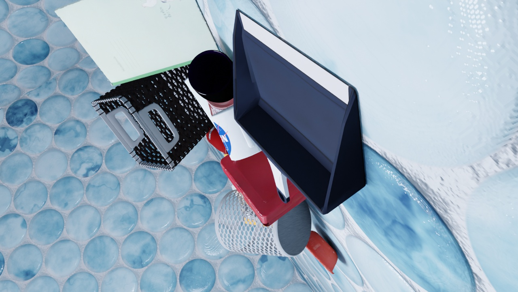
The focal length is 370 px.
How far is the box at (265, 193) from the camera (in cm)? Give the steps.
Edge pixels: (227, 155), (277, 220)
Physical size ≈ 16.5 cm
Size in the image = √((277 − 227)² + (220 − 155)²) = 82 px
Distance from the camera = focal length × physical size ÷ size in the image = 370 × 16.5 ÷ 82 = 74.5 cm
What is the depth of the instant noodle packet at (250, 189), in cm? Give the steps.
Edge pixels: (225, 156), (273, 222)
Physical size ≈ 22.2 cm
Size in the image = √((273 − 225)² + (222 − 156)²) = 82 px
Distance from the camera = focal length × physical size ÷ size in the image = 370 × 22.2 ÷ 82 = 100.2 cm
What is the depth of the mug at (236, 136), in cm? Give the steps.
Edge pixels: (223, 109), (247, 157)
Physical size ≈ 9.7 cm
Size in the image = √((247 − 223)² + (157 − 109)²) = 54 px
Distance from the camera = focal length × physical size ÷ size in the image = 370 × 9.7 ÷ 54 = 66.5 cm
